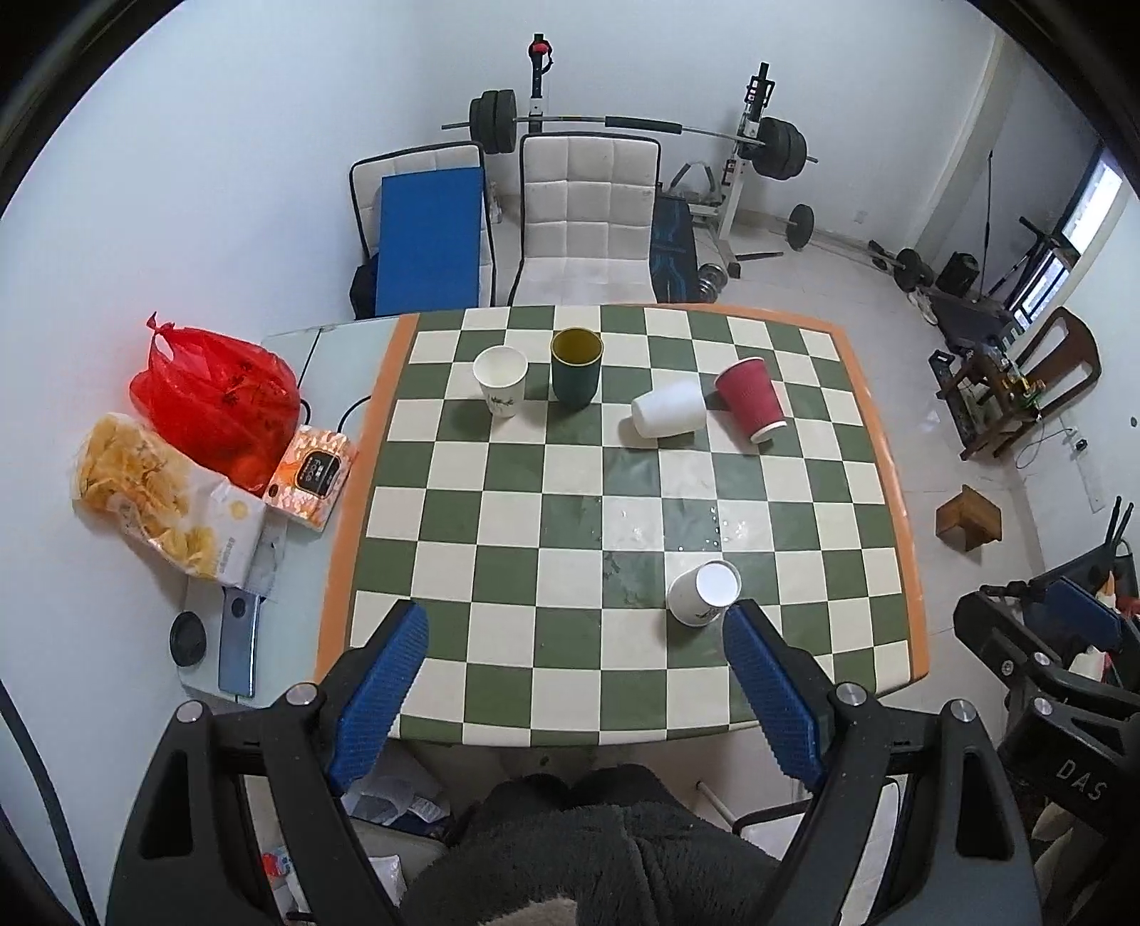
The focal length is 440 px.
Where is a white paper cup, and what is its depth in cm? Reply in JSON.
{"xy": [500, 367], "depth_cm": 57.4}
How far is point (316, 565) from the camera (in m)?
0.527
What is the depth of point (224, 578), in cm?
43.6
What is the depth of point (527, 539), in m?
0.558
